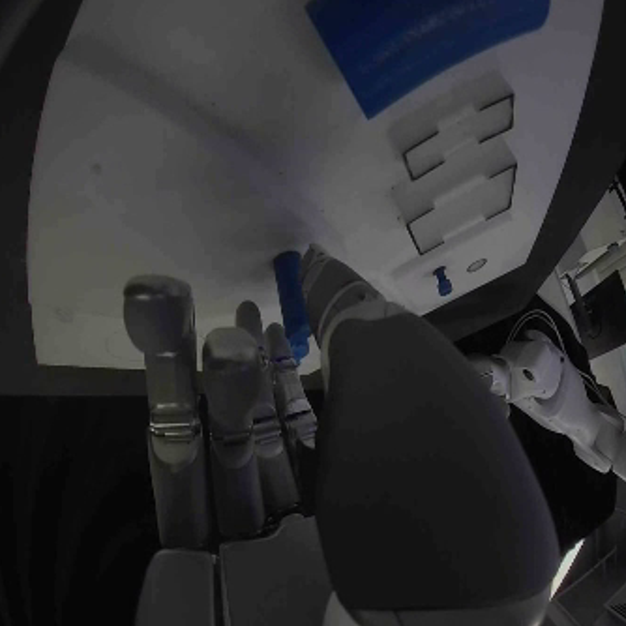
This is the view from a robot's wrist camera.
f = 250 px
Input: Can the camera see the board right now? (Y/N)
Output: Y
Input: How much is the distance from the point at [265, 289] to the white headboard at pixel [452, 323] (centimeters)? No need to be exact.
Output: No white headboard in this image
